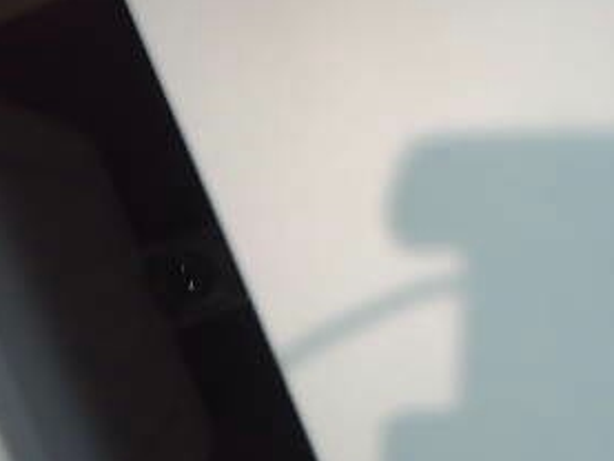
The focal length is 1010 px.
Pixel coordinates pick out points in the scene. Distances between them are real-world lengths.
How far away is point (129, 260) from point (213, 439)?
178mm

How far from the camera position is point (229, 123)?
0.251 m

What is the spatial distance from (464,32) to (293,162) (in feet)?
0.169

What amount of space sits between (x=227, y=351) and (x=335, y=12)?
0.701 metres

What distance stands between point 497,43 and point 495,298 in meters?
0.061

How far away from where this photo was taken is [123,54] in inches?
36.41

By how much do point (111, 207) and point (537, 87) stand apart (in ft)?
2.335

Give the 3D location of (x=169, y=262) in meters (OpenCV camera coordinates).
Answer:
(-0.121, 0.029, 0.915)

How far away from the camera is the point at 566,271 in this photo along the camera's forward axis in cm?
24.0

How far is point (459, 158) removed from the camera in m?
0.243

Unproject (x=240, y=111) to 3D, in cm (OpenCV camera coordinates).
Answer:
(-1.6, -2.9, 25.1)

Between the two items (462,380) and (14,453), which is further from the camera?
(14,453)

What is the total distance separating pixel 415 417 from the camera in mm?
248

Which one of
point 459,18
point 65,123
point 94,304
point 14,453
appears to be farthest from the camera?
point 65,123

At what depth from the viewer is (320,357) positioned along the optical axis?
9.89 inches

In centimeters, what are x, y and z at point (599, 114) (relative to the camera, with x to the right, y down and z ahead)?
(6.9, -2.8, 23.6)

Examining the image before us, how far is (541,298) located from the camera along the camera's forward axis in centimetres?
24.1

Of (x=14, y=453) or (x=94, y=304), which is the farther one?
(x=94, y=304)

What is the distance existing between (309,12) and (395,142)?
0.037 metres

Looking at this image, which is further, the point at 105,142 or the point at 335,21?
the point at 105,142

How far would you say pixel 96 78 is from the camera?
0.932m

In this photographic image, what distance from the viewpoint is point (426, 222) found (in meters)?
0.245

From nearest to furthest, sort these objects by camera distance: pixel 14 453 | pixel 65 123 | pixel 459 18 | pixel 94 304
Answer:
1. pixel 459 18
2. pixel 14 453
3. pixel 94 304
4. pixel 65 123
